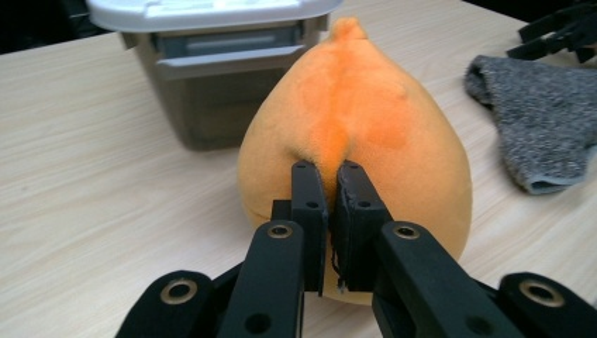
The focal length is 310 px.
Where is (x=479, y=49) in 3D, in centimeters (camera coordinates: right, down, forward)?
(26.3, -17.4, 44.1)

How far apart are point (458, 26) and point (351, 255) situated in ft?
1.81

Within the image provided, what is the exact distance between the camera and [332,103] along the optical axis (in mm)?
114

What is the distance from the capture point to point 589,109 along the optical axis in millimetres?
280

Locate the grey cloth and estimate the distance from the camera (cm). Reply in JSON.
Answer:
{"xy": [545, 120], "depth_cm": 28.9}

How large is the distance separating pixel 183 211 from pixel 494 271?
0.23 meters

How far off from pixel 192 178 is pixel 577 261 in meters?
0.30

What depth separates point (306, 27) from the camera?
201mm

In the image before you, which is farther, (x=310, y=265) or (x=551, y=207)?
(x=551, y=207)

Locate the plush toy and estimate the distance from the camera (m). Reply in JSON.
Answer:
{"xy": [365, 120], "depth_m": 0.113}

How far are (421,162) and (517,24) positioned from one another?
557 millimetres

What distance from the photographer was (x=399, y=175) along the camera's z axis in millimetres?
115

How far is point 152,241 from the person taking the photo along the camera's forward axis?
0.23m

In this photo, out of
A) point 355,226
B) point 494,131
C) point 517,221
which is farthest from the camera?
point 494,131

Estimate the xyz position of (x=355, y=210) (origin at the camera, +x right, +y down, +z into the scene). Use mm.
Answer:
(14, 10, 76)

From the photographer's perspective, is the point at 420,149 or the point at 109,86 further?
the point at 109,86

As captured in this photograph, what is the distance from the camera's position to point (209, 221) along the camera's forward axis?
237mm

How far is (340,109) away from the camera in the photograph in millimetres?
113

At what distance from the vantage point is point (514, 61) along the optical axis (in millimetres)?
332
